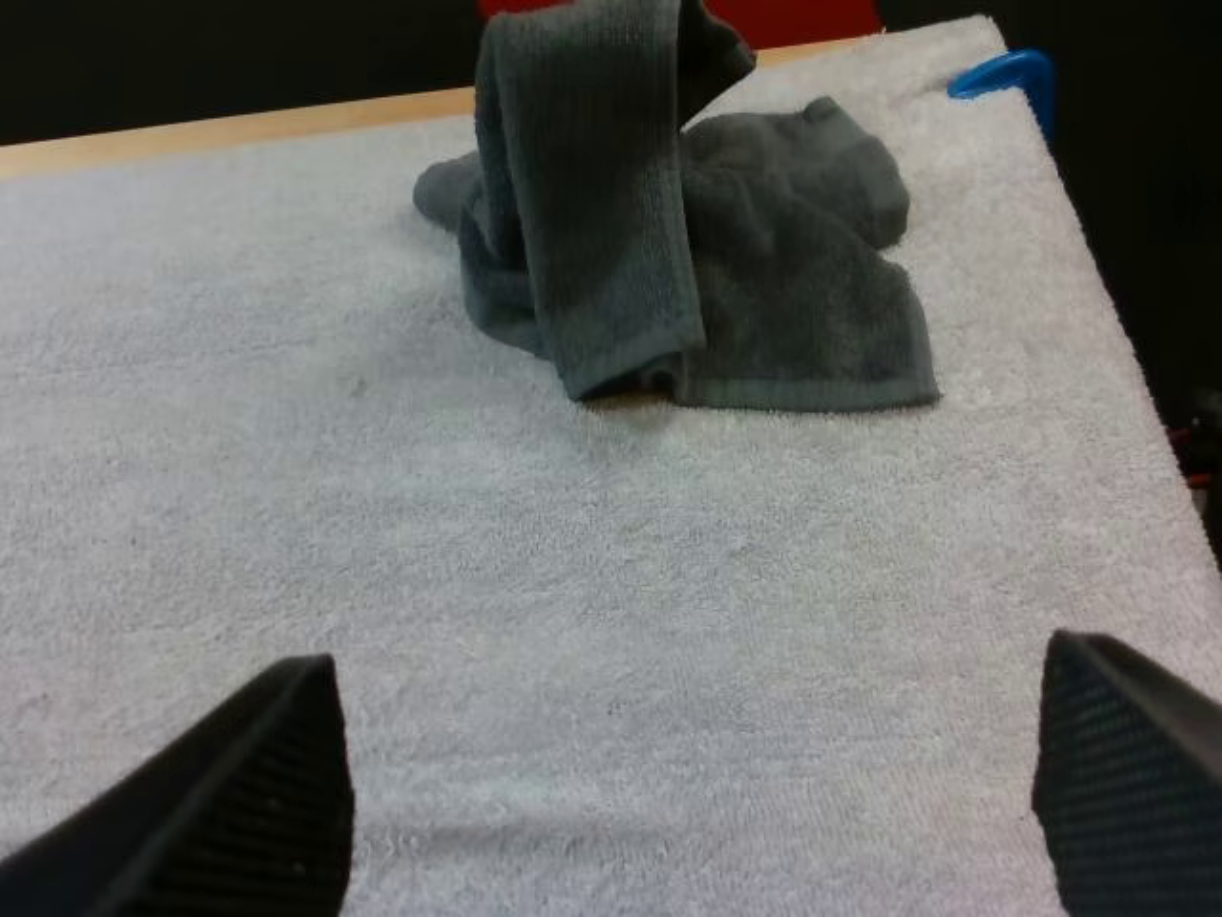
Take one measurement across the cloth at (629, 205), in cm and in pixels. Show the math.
Real size ≈ 24.0 cm
Endpoints: (419, 205), (905, 205)
Size in the image = 905 - 419 = 486 px
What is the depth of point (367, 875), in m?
0.35
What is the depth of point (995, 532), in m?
0.41
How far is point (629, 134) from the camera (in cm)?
45.0
